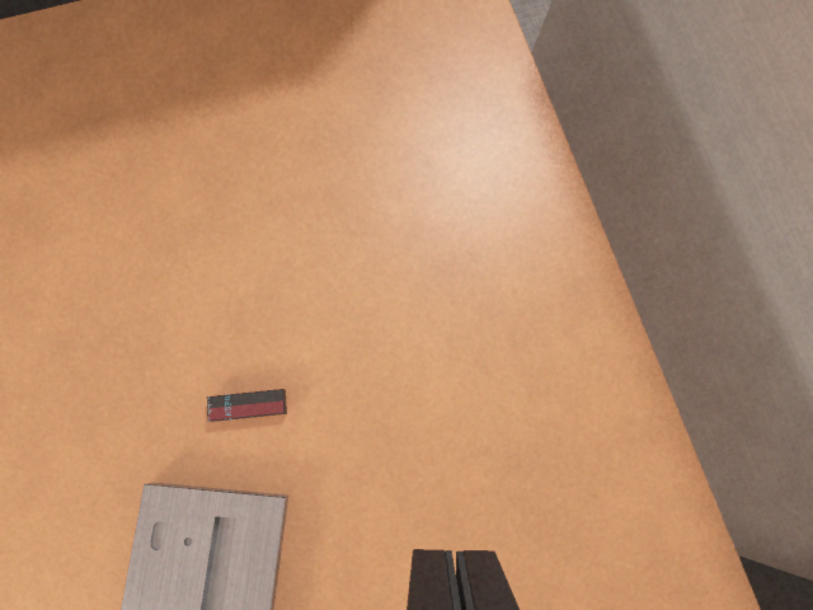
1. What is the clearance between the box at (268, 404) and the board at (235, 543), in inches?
2
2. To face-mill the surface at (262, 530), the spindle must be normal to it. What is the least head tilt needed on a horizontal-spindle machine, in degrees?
90
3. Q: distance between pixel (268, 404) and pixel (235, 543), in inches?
4
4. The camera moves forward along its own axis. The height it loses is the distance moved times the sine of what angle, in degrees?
77
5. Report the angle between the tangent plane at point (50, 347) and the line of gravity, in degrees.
90
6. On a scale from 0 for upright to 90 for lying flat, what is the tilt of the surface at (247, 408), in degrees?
90
